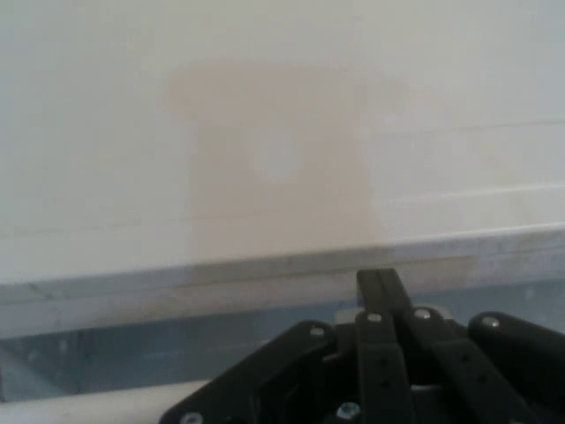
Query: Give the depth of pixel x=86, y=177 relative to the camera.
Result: 22.9 centimeters
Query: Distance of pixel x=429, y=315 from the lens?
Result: 13.6 centimeters
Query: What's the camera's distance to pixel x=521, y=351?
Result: 12.7 centimeters
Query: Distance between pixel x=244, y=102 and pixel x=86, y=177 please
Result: 7.7 centimeters
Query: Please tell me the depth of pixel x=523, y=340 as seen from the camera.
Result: 12.7 centimeters
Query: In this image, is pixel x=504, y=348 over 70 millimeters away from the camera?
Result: yes
